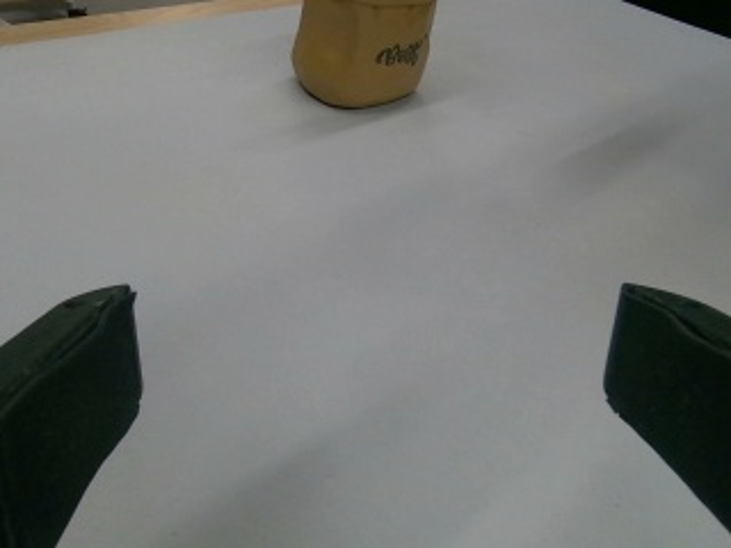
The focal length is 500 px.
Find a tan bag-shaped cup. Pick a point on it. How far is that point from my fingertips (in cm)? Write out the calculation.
Where the fingertips would meet: at (362, 307), depth ≈ 11.4 cm
Tan bag-shaped cup: at (362, 46), depth ≈ 27.5 cm
Ahead = object depth - fingertip depth = 27.5 - 11.4 = 16.1 cm
Right of the fingertips ≈ 1.4 cm
Down from the fingertips ≈ -13.4 cm
Total distance = √(ahead² + right² + down²) = √(16.1² + 1.4² + (-13.4)²) = 21.0 cm
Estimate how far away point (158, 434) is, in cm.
14.8
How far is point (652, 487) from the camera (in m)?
0.15
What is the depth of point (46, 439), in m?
0.06
